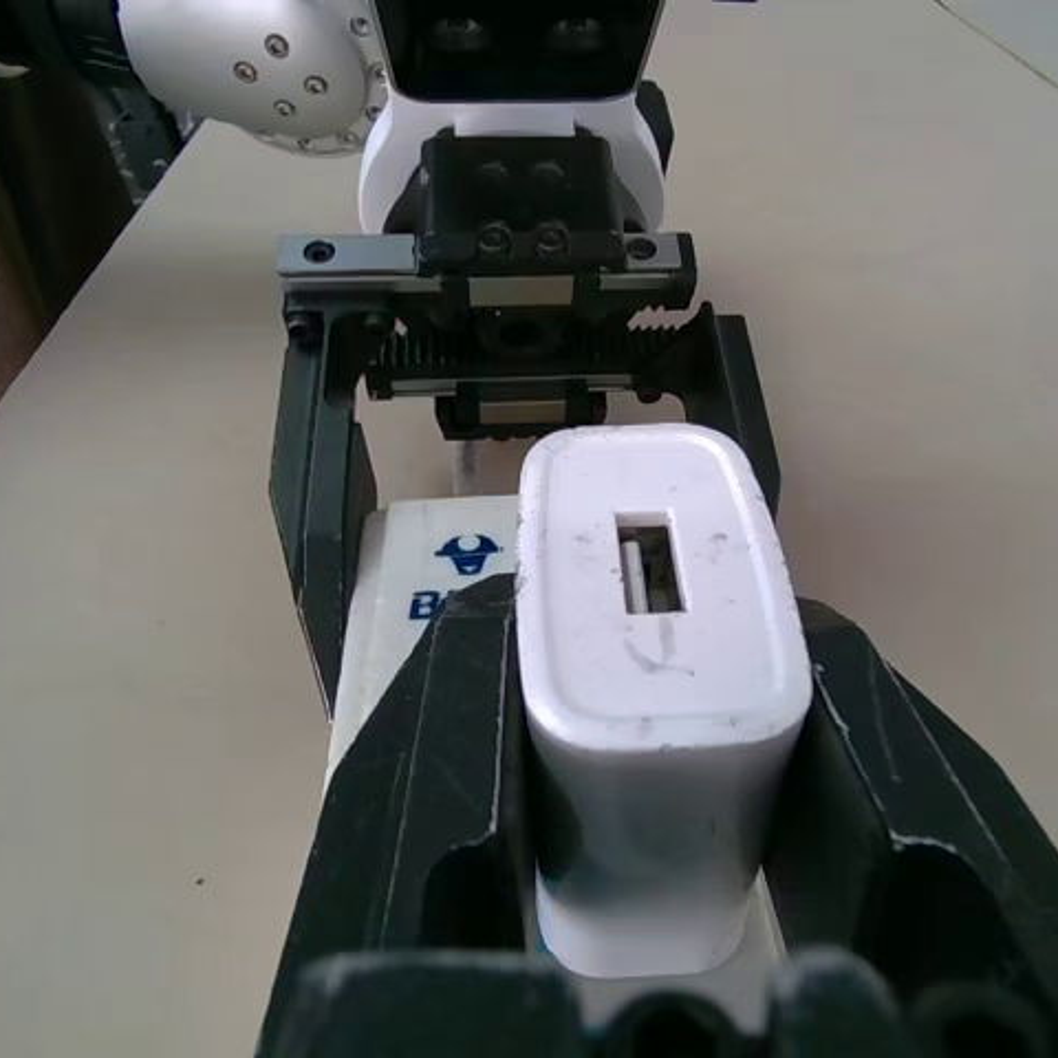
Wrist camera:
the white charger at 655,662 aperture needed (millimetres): 22
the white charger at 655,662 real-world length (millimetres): 55
